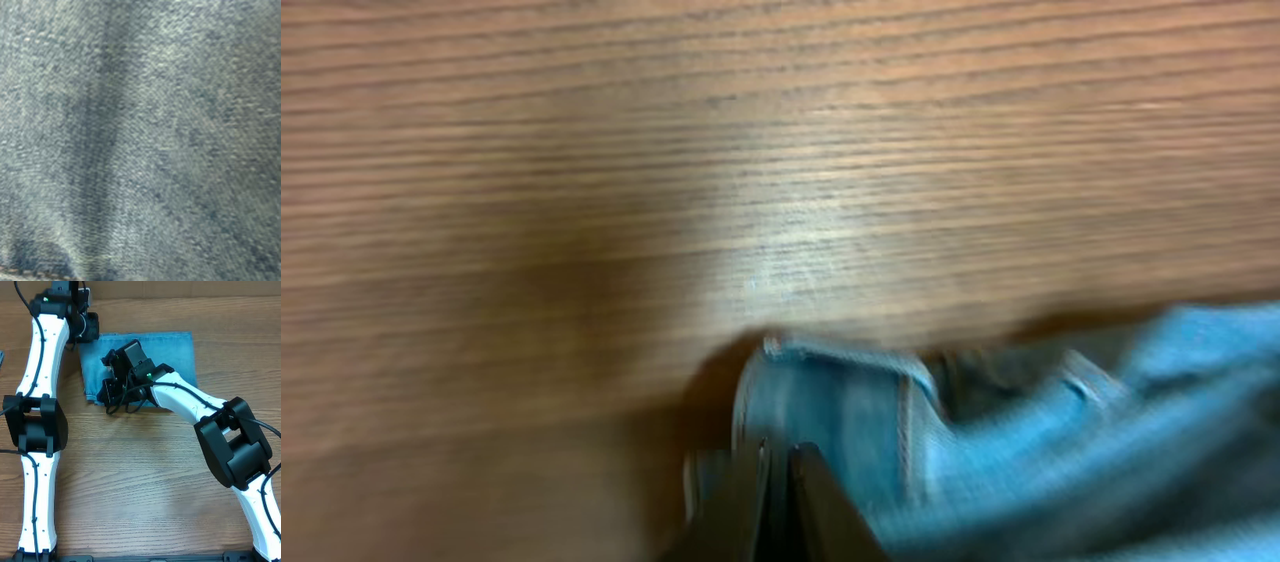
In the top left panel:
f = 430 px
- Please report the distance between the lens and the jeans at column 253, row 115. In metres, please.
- Approximately 0.094 metres.
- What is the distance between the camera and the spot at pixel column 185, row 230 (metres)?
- It's roughly 0.100 metres from the lens.
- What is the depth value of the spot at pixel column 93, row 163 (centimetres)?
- Close to 11.2 centimetres.
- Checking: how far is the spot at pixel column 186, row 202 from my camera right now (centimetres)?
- Roughly 10.0 centimetres.
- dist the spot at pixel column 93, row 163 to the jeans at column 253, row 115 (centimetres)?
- That's roughly 4.2 centimetres.
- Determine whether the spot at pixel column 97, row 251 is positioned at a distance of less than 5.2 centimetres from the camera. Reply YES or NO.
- NO
